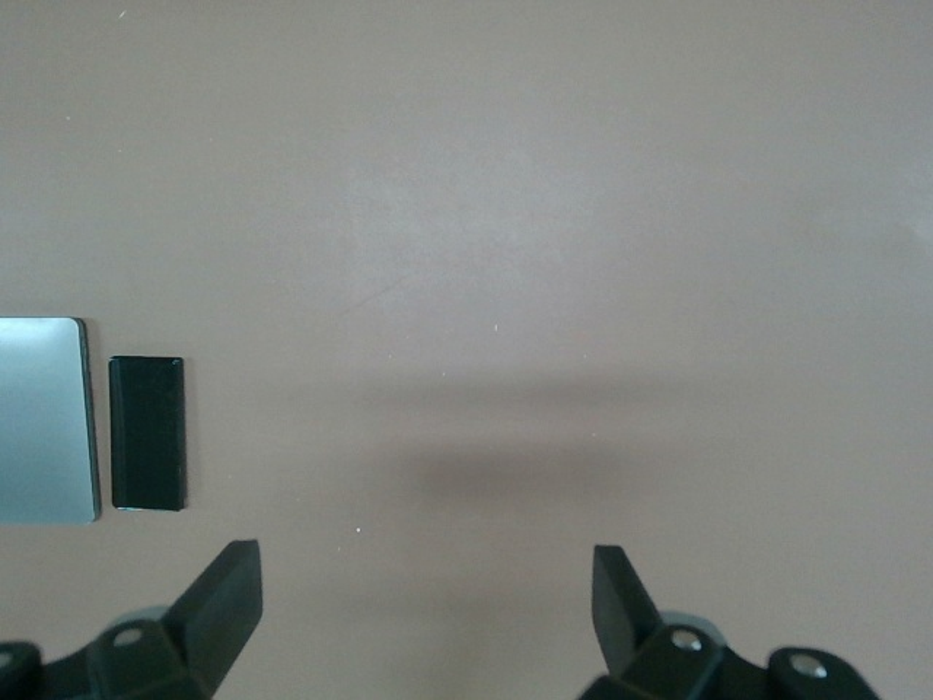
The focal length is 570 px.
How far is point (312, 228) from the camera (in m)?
0.55
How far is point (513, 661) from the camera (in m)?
0.59
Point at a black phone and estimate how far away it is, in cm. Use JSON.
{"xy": [147, 433], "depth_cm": 56.7}
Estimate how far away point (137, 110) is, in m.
0.54
